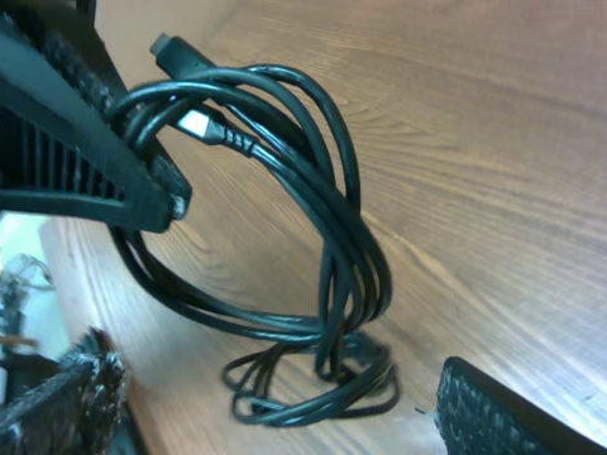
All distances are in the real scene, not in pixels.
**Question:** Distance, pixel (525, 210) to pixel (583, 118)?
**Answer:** ~11.3 cm.

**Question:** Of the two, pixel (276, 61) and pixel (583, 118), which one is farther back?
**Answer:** Pixel (276, 61).

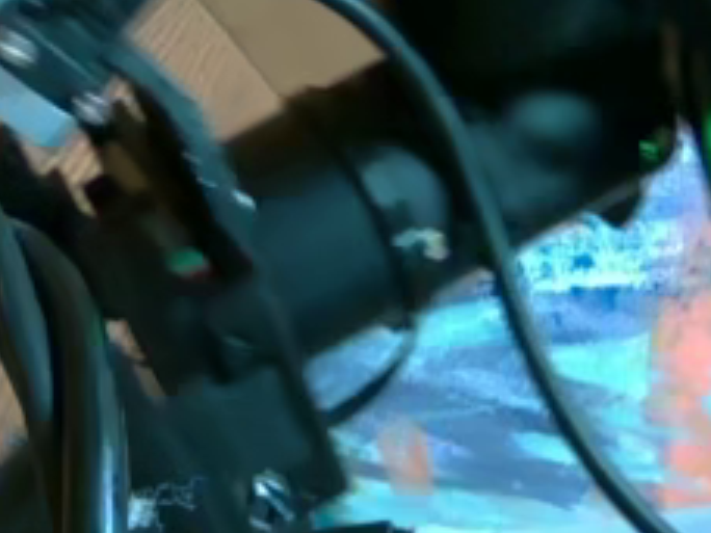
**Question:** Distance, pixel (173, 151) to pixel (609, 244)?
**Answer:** ~88.9 cm.

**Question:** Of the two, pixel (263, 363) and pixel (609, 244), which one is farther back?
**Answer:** Pixel (609, 244).

